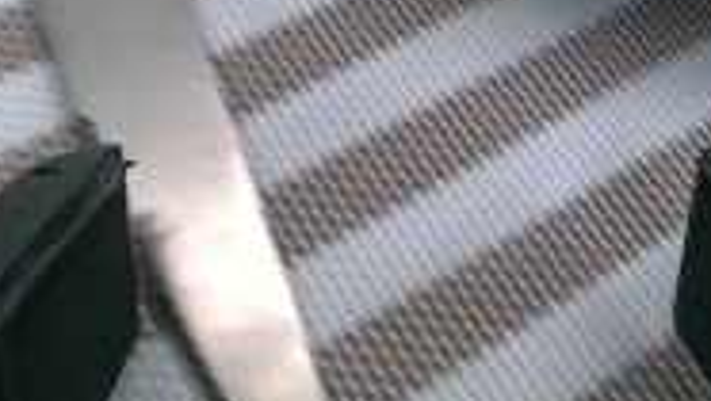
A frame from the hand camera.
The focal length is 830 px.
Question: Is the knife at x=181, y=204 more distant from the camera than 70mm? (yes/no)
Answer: Yes

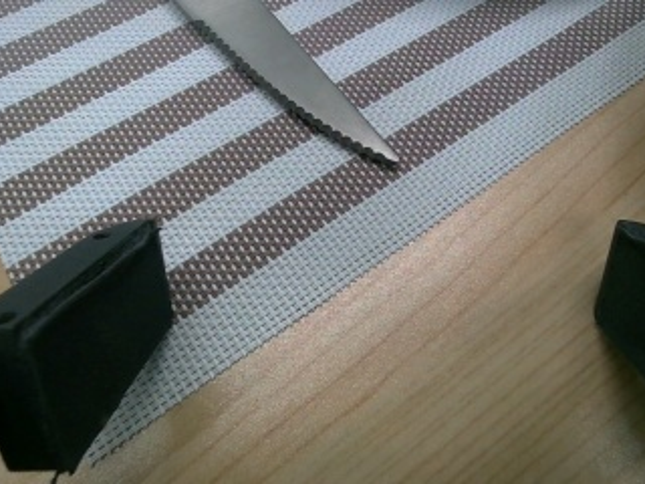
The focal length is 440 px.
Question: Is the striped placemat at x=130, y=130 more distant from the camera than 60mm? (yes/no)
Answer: Yes

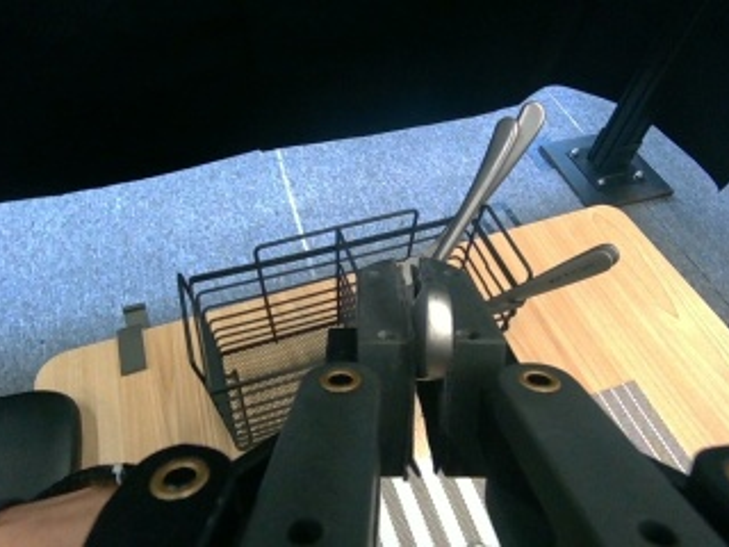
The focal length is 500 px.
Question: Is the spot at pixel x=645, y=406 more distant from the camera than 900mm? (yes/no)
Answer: No

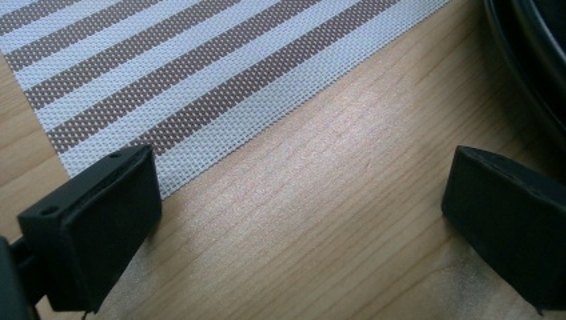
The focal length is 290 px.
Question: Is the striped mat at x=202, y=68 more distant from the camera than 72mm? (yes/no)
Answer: Yes

